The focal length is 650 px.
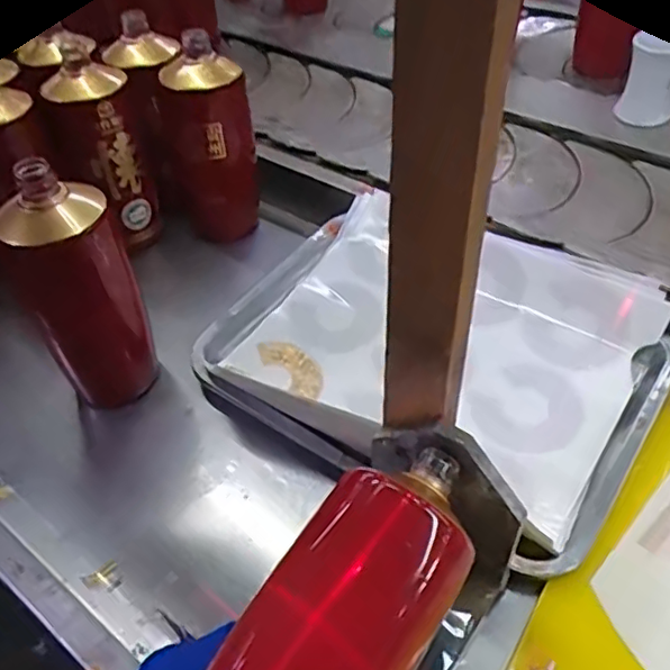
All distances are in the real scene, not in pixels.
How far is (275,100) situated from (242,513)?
68.4 cm

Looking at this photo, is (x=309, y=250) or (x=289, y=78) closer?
(x=309, y=250)

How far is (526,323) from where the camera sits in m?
0.58

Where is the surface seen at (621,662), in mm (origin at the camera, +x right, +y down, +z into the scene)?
(169, 193, 384)

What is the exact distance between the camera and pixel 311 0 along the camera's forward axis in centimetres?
106.7

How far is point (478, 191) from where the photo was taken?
0.27 meters

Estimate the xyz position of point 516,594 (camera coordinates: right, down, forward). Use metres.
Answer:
(0.118, 0.168, 0.421)

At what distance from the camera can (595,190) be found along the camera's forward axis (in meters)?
0.69

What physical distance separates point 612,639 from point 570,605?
2.9 cm

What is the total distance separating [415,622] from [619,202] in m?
0.51

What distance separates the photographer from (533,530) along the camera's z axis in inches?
16.20

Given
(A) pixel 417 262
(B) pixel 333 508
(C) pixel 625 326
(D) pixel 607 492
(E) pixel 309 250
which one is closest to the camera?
(A) pixel 417 262

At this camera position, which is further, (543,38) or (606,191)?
(543,38)

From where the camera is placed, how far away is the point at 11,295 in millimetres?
554

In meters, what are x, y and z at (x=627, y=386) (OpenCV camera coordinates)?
(0.236, 0.041, 0.524)

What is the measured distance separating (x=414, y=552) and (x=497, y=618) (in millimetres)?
135

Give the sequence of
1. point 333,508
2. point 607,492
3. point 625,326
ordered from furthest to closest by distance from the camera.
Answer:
1. point 625,326
2. point 607,492
3. point 333,508

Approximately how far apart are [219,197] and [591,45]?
1.739 ft

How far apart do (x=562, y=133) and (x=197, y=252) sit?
444 mm

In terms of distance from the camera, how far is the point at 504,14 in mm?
219

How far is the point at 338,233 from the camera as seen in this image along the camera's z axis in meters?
0.67

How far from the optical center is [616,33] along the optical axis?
79.9 cm

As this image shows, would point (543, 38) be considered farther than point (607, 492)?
Yes
